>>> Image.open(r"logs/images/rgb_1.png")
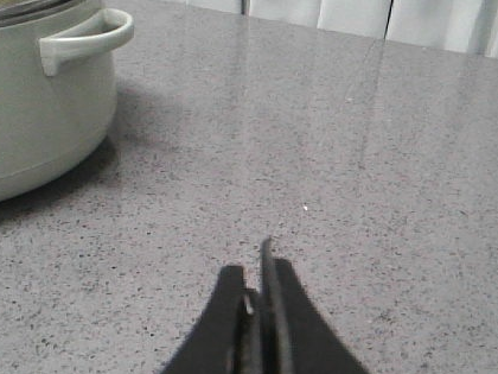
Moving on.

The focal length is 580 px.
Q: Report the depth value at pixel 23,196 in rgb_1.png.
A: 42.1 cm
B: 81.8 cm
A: A
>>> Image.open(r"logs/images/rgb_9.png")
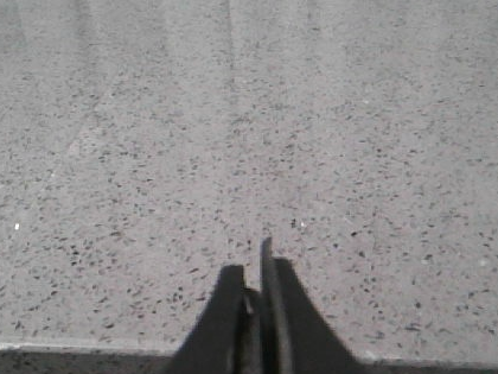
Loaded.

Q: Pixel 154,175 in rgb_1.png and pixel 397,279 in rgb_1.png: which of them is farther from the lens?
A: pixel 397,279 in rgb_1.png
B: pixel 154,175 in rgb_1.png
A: B
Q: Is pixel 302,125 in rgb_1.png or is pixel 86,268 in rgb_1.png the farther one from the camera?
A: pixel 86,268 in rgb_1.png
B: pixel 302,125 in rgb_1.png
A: B
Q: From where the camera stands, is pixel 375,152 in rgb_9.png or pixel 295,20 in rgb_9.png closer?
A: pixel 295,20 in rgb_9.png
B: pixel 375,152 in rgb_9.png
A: B
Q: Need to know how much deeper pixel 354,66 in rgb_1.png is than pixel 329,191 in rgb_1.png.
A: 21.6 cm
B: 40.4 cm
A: A
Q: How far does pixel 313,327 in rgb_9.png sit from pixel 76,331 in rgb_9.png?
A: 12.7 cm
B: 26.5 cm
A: A
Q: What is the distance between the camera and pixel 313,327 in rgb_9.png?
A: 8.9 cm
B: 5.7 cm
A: A
